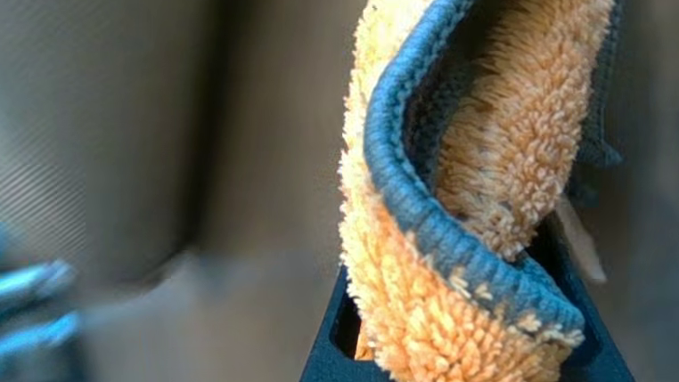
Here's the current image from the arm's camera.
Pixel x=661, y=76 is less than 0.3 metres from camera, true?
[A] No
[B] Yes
B
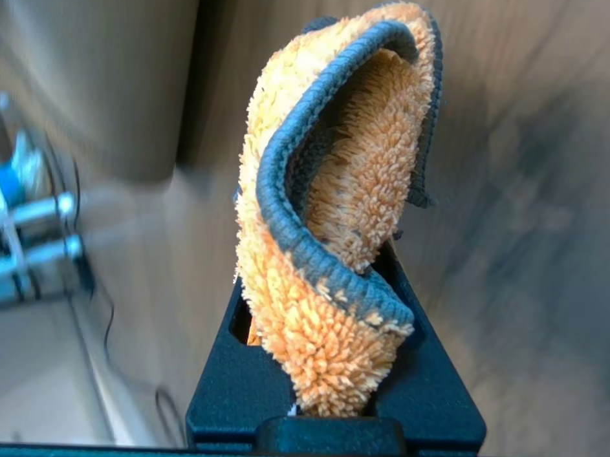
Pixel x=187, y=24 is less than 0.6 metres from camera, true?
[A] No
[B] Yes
B
